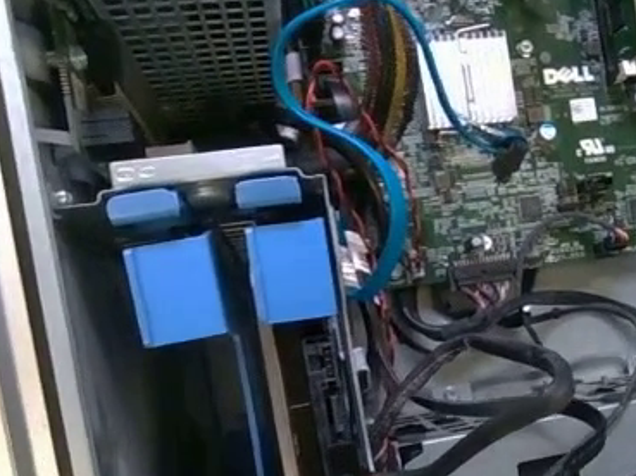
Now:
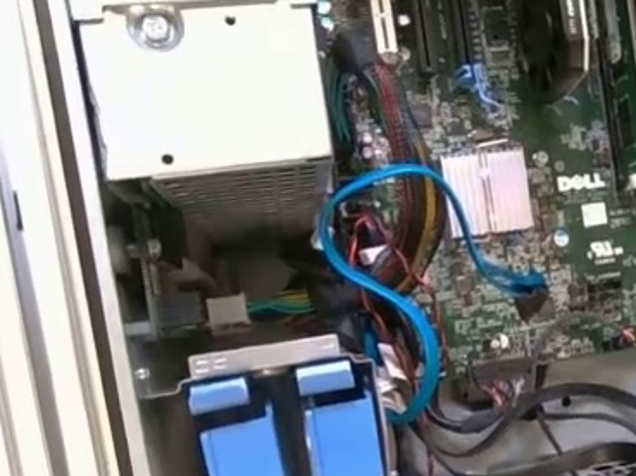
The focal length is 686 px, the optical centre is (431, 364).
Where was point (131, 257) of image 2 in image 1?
[49, 64]
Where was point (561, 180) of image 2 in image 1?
[547, 72]
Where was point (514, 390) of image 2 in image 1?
[499, 294]
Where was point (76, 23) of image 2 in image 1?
out of view
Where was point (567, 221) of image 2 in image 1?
[555, 116]
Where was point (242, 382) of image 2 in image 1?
[172, 194]
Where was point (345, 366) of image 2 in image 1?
[292, 180]
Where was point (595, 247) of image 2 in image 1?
[585, 145]
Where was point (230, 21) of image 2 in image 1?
out of view
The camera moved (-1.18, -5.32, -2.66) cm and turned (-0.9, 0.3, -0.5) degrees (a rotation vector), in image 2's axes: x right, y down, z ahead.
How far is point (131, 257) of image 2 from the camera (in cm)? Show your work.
Match in image 1: (49, 64)
Lens distortion: small
With the camera's turn undone = (49, 64) rotated by (0.9, -0.3, 0.5) degrees = (44, 47)
Parallax in y = 47 − 257 = -210 px
Pixels from centre = 47 − 364 = -317 px
Depth = (focal length × move down − pixels from centre × move ahead) / parallax = (686 × (-5.32) − (-317) × (-2.66)) / (-210) = (-3649.52 − 843.22) / (-210) = -4492.74 / (-210) = 21.4 cm
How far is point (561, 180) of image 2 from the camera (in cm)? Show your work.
Match in image 1: (547, 72)
Lens distortion: small
With the camera's turn undone = (547, 72) rotated by (0.9, -0.3, 0.5) degrees = (547, 60)
Parallax in y = 60 − 180 = -120 px
Pixels from centre = 60 − 364 = -304 px
Depth = (focal length × move down − pixels from centre × move ahead) / parallax = (686 × (-5.32) − (-304) × (-2.66)) / (-120) = (-3649.52 − 808.64) / (-120) = -4458.16 / (-120) = 37.2 cm
